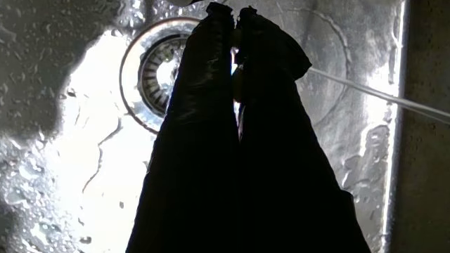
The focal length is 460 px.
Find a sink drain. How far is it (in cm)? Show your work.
Location: (152, 59)
Edges: (133, 116), (168, 19)
Apparent size = √((168 − 133)² + (116 − 19)²) = 103 px
True size ≈ 10.0 cm
Distance = focal length × true size ÷ apparent size = 460 × 10.0 ÷ 103 = 44.7 cm
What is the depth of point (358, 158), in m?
0.500
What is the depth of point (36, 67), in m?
0.417
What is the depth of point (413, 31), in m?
0.460
